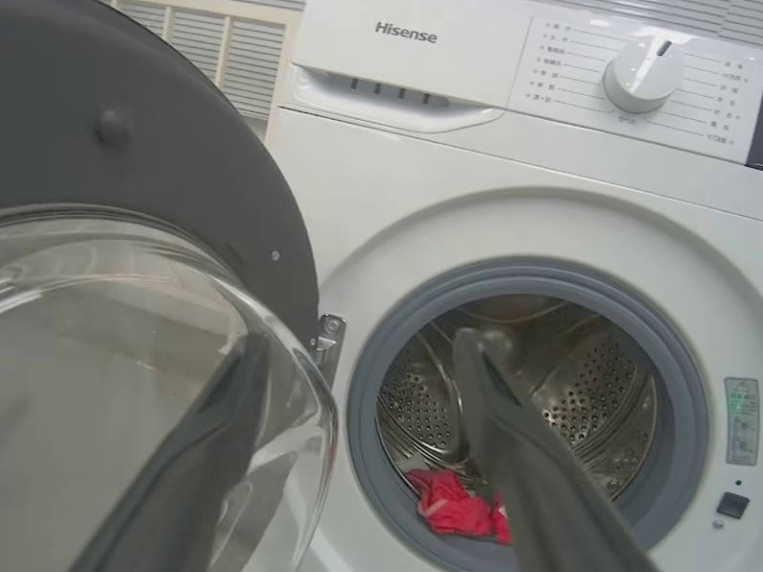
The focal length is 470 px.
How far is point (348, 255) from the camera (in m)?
0.444
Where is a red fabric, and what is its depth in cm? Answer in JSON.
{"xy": [456, 513], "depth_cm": 52.2}
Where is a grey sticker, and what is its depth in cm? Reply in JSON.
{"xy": [741, 387], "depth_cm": 40.5}
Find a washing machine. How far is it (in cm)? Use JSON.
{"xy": [669, 202], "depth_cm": 37.7}
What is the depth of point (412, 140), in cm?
41.7
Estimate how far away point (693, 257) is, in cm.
39.1
